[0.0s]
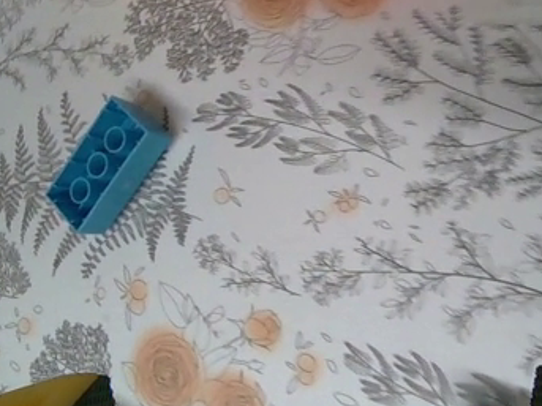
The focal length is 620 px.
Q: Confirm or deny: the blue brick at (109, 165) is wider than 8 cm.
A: No
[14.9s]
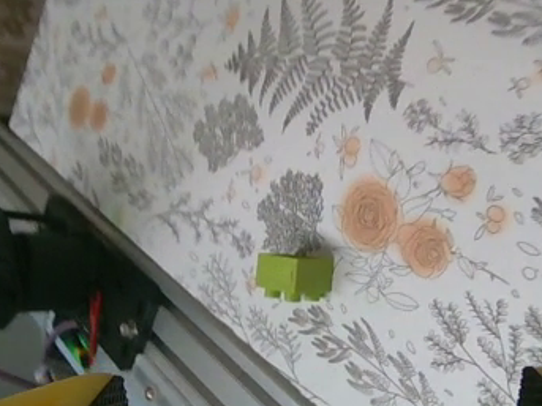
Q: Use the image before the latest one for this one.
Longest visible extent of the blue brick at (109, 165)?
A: 6.8 cm
